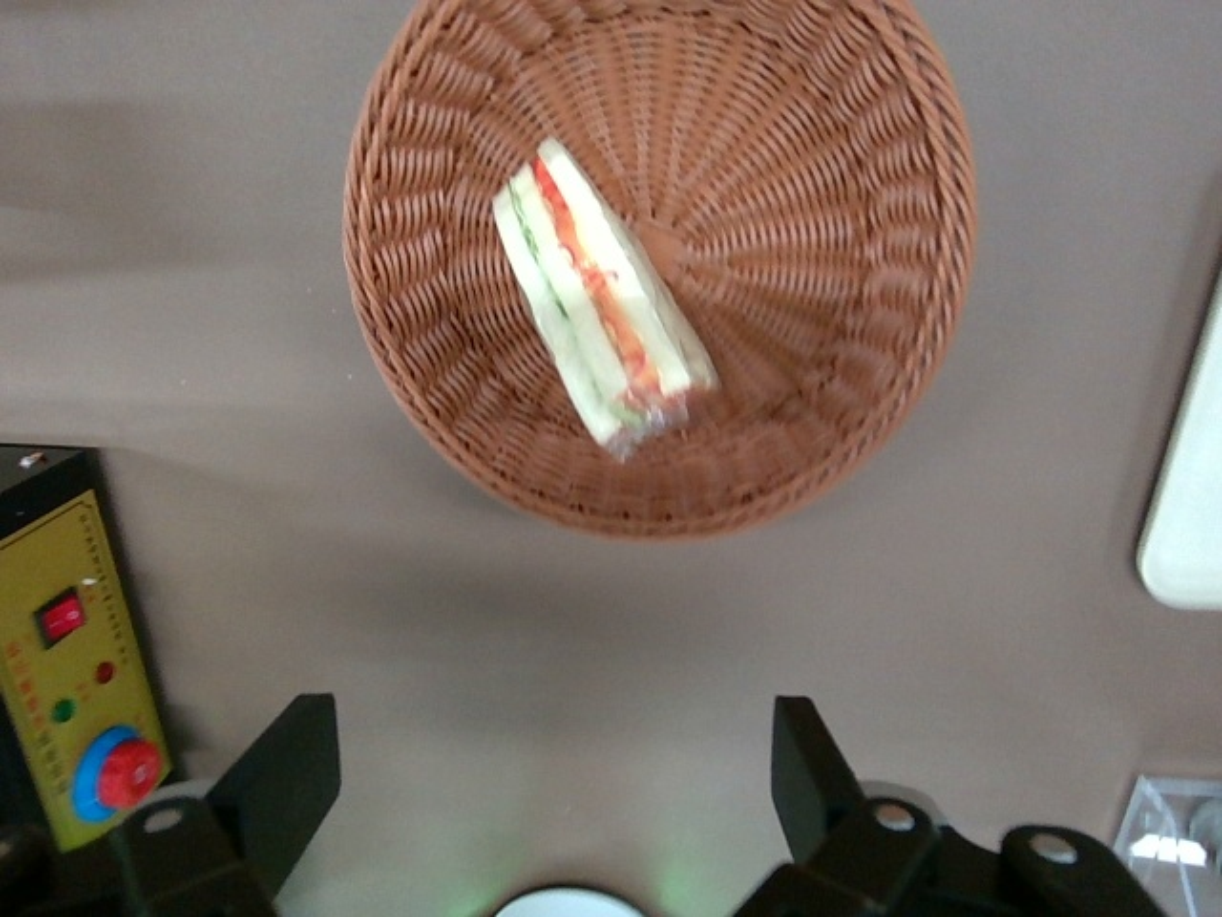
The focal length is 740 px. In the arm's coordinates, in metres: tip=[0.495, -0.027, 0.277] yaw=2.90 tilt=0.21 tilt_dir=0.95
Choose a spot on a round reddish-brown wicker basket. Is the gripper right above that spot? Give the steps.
Round reddish-brown wicker basket: at (841, 402)
Going straight down, the gripper lands at: (630, 386)
Error right in the image: about 0.112 m
Error up in the image: about 0.002 m
Image right, in the arm's axes = (cos(yaw), sin(yaw)) = (cos(2.90), sin(2.90)) = (-0.971, 0.239)
Image up, in the arm's axes = (-sin(yaw), cos(yaw)) = (-0.239, -0.971)
Move = error right * image right + error up * image up = 0.112 * (-0.971, 0.239) + 0.002 * (-0.239, -0.971) = (-0.109, 0.025) m
Goal = tip + move = (0.495, -0.027) + (-0.109, 0.025) = (0.386, -0.002) m
Distance to move = sqrt((-0.109)^2 + 0.025^2) = 0.112 m
Lined up (within 0.02 m)? 0.112 >= 0.02, so no
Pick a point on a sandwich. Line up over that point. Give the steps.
Sandwich: at (596, 295)
Going straight down, the gripper lands at: (630, 386)
Error right in the image: about -0.010 m
Error up in the image: about 0.065 m
Image right, in the arm's axes = (cos(yaw), sin(yaw)) = (cos(2.90), sin(2.90)) = (-0.971, 0.239)
Image up, in the arm's axes = (-sin(yaw), cos(yaw)) = (-0.239, -0.971)
Move = error right * image right + error up * image up = -0.010 * (-0.971, 0.239) + 0.065 * (-0.239, -0.971) = (-0.006, -0.066) m
Goal = tip + move = (0.495, -0.027) + (-0.006, -0.066) = (0.489, -0.093) m
Distance to move = sqrt((-0.006)^2 + (-0.066)^2) = 0.066 m
Lined up before moving (within 0.02 m)? 0.066 >= 0.02, so no
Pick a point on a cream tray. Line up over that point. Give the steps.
Cream tray: at (1188, 480)
Going straight down, the gripper lands at: (630, 386)
Error right in the image: about 0.323 m
Error up in the image: about -0.051 m
Image right, in the arm's axes = (cos(yaw), sin(yaw)) = (cos(2.90), sin(2.90)) = (-0.971, 0.239)
Image up, in the arm's axes = (-sin(yaw), cos(yaw)) = (-0.239, -0.971)
Move = error right * image right + error up * image up = 0.323 * (-0.971, 0.239) + (-0.051) * (-0.239, -0.971) = (-0.301, 0.127) m
Goal = tip + move = (0.495, -0.027) + (-0.301, 0.127) = (0.194, 0.100) m
Distance to move = sqrt((-0.301)^2 + 0.127^2) = 0.327 m
Lined up before moving (within 0.02 m)? 0.327 >= 0.02, so no
